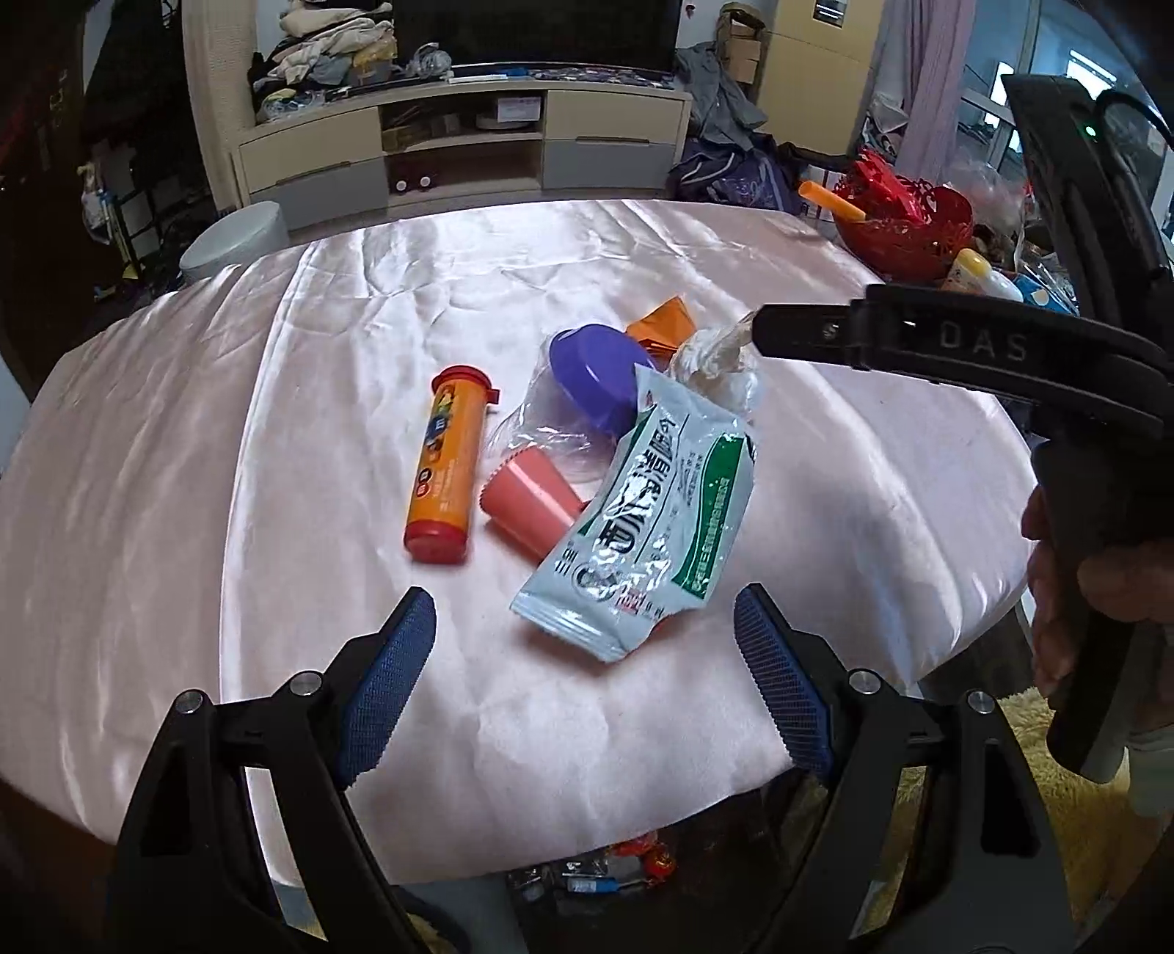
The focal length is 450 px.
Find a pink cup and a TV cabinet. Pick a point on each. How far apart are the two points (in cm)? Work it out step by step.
Pink cup: at (530, 501), depth ≈ 18.1 cm
TV cabinet: at (463, 147), depth ≈ 119.4 cm
Gap across the image ≈ 117.7 cm
Depth gap = 119.4 − 18.1 = 101.3 cm
Straight-line distance = √(gap across the image² + depth gap²) = √(117.7² + 101.3²) = 155.3 cm
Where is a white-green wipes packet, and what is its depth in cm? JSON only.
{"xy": [648, 516], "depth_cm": 16.1}
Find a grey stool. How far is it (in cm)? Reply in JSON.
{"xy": [235, 239], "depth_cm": 75.4}
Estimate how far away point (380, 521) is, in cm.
19.8
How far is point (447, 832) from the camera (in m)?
0.123
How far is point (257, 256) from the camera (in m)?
0.809
